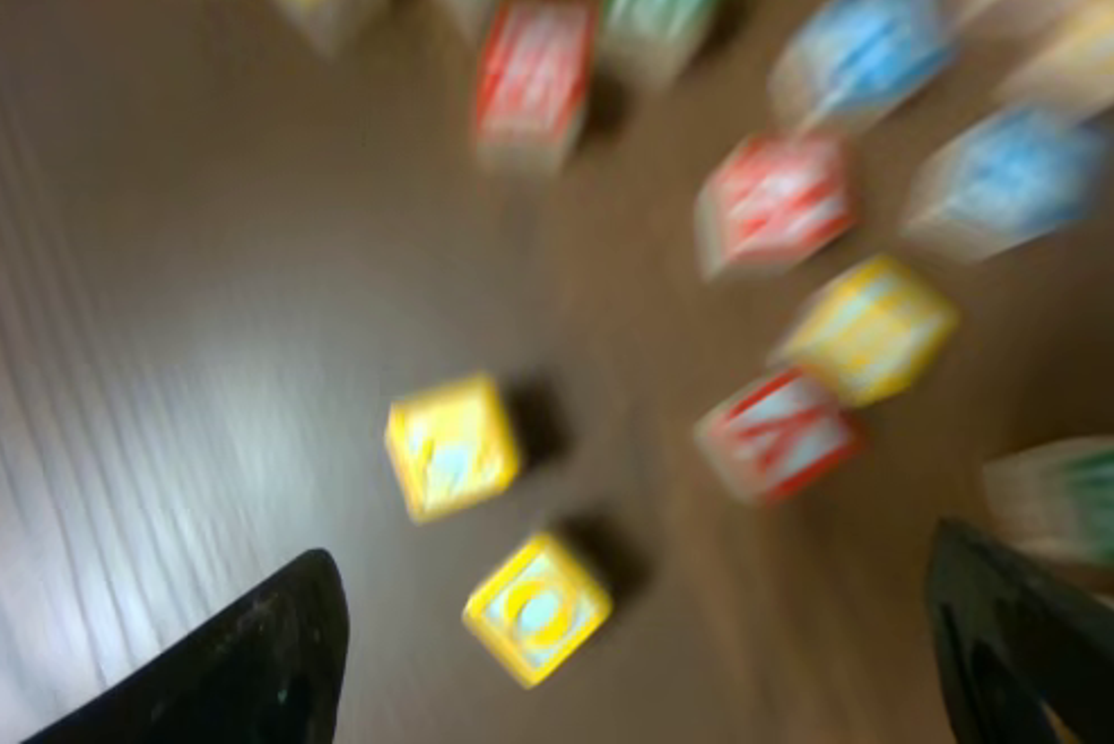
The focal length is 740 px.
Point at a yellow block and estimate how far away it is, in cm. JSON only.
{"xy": [538, 607], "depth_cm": 20.1}
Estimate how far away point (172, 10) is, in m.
0.247
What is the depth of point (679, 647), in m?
0.230
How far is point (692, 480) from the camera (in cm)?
23.6
